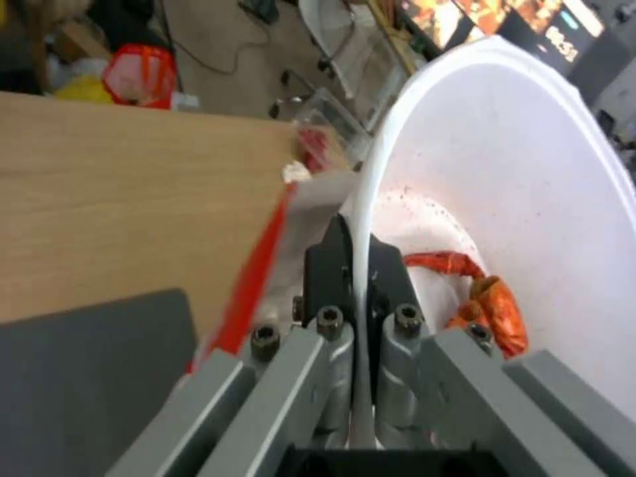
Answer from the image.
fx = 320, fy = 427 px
Q1. Give me the range from the camera to pixel 178,67. Use metres.
A1. approximately 1.889 meters

Q2. Guess how far pixel 591,346 is from the lens. Use metres.
A2. approximately 0.209 meters

Q3. Find the depth of pixel 448,194. Use metres.
A3. approximately 0.228 meters

Q4. please estimate depth for pixel 65,81
Use metres.
A4. approximately 1.325 meters

Q5. How far into the scene is pixel 284,57, counting from the camera? Use metres.
A5. approximately 2.543 meters

